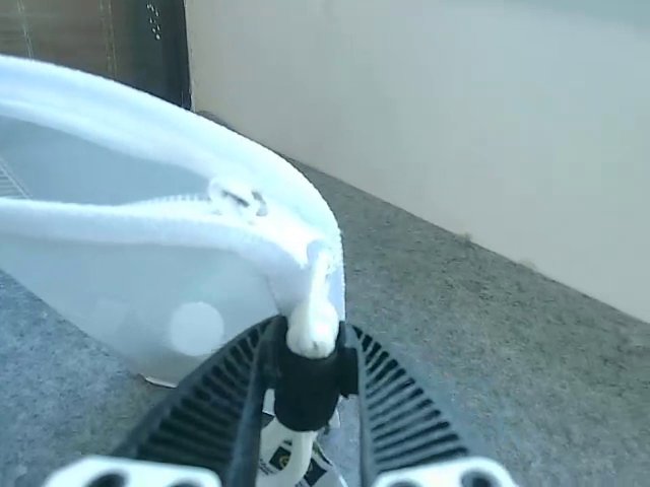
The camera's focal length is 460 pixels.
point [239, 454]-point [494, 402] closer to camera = point [239, 454]
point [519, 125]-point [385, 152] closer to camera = point [519, 125]
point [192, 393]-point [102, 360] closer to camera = point [192, 393]
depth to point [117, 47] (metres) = 0.618
